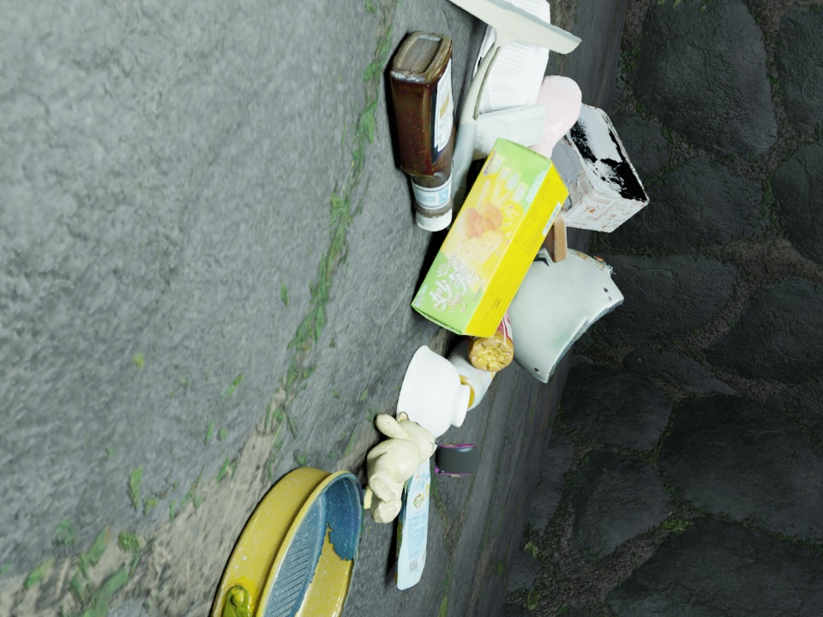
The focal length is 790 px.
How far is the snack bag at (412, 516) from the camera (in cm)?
98.9
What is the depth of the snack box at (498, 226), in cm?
90.2
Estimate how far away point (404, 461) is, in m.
0.77
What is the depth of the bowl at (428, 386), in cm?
92.5
